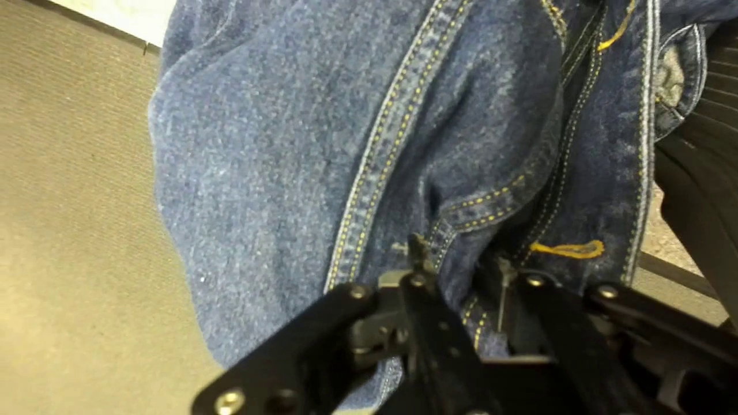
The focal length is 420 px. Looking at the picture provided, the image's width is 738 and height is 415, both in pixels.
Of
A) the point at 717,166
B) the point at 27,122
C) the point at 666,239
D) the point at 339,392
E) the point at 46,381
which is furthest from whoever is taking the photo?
the point at 46,381

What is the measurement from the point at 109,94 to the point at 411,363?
3.837 feet

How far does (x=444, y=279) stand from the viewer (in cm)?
15.3

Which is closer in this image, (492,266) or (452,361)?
(452,361)

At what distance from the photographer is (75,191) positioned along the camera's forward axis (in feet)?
3.811

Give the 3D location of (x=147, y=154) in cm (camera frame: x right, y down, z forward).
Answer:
(-55.7, -13.5, 105.8)

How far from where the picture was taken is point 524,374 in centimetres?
9.1

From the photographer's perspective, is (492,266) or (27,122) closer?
(492,266)

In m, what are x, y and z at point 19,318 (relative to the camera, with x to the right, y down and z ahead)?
(-1.147, 0.362, 1.389)

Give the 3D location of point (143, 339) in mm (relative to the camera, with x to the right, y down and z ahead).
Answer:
(-695, 405, 1299)

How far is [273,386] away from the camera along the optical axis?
87 mm

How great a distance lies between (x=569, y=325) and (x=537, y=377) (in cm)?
1.6

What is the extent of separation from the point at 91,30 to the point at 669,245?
1352mm

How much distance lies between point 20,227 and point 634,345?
1596 millimetres

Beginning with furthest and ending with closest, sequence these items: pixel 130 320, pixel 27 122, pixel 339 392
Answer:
pixel 130 320
pixel 27 122
pixel 339 392

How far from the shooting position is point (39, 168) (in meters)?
1.168

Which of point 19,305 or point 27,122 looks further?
point 19,305

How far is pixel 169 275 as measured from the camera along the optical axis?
1.185 m

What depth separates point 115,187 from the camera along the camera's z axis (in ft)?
3.680

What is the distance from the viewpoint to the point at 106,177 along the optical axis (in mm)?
1118

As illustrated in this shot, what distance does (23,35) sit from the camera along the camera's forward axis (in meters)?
1.021

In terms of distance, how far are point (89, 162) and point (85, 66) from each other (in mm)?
248

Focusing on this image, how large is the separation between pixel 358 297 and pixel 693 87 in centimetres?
31.1
